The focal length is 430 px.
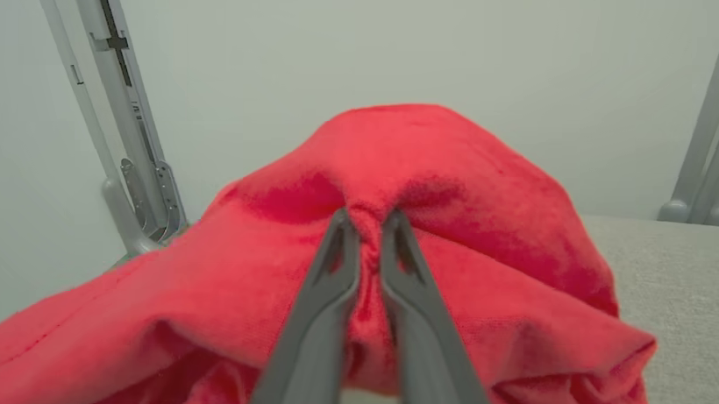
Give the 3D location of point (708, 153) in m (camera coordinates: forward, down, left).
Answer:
(0.641, -0.073, -0.530)

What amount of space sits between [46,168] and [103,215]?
148 millimetres

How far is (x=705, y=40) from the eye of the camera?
57.0cm

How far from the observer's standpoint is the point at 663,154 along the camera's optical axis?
25.85 inches

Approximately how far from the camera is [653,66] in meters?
0.602

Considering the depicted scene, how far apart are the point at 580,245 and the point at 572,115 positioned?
60.9cm

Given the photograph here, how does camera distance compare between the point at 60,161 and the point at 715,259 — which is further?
the point at 60,161

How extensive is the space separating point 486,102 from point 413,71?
0.417ft

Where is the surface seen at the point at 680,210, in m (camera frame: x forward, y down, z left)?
(0.686, 0.014, -0.518)

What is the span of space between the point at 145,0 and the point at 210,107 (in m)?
0.211

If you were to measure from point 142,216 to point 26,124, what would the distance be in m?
0.350

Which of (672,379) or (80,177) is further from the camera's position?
(80,177)

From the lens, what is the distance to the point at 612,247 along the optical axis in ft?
1.254

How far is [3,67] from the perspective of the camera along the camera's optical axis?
0.611m

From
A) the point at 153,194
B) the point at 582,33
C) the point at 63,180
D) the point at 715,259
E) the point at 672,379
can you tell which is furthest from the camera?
the point at 153,194

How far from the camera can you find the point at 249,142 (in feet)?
2.750

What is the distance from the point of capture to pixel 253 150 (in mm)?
845

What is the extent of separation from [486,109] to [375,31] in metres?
0.216

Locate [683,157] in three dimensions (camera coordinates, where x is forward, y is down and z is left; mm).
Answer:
(652, -69, -498)

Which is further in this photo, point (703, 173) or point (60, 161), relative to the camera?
point (60, 161)

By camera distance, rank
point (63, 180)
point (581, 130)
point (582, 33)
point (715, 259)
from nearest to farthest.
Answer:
point (715, 259)
point (582, 33)
point (581, 130)
point (63, 180)

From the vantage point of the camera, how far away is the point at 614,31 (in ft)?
1.944

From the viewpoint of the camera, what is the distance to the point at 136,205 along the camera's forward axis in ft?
3.164
